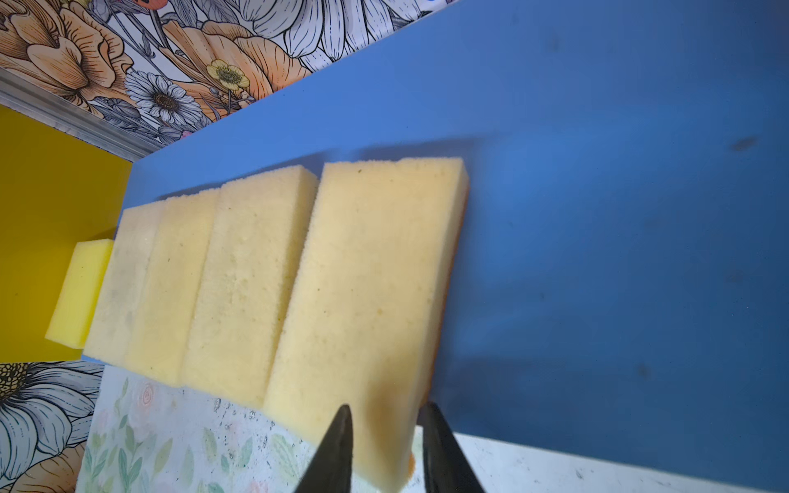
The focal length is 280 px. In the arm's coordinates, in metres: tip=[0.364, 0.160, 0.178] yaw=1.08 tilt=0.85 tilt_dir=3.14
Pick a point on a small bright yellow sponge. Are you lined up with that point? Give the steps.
Small bright yellow sponge: at (70, 324)
Going straight down, the gripper lands at: (389, 415)
Gap right in the image ≈ -0.295 m
Gap up in the image ≈ 0.038 m
Image right, in the arm's axes = (cos(yaw), sin(yaw)) = (cos(1.08), sin(1.08)) = (0.471, 0.882)
Image up, in the arm's axes = (-sin(yaw), cos(yaw)) = (-0.882, 0.471)
Move = gap right * image right + gap up * image up = -0.295 * (0.471, 0.882) + 0.038 * (-0.882, 0.471) = (-0.172, -0.242) m
Goal = tip + move = (0.364, 0.160) + (-0.172, -0.242) = (0.192, -0.082) m
Length of the move = sqrt((-0.172)^2 + (-0.242)^2) = 0.297 m
Lined up (within 0.02 m)? 0.297 >= 0.02, so no
